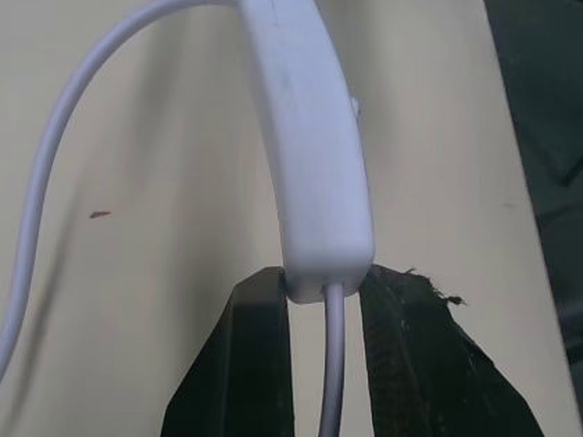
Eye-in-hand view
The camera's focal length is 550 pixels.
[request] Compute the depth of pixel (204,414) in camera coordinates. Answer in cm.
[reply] That's 6.6 cm.
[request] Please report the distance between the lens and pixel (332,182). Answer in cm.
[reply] Pixel (332,182) sits about 8.1 cm away.
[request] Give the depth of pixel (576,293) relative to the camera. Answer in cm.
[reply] The camera is 35.2 cm from pixel (576,293).
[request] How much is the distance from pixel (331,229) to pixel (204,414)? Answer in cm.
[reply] The distance is about 3.1 cm.
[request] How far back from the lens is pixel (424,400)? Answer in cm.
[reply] I'd say 6.3 cm.
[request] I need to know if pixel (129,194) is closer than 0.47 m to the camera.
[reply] yes
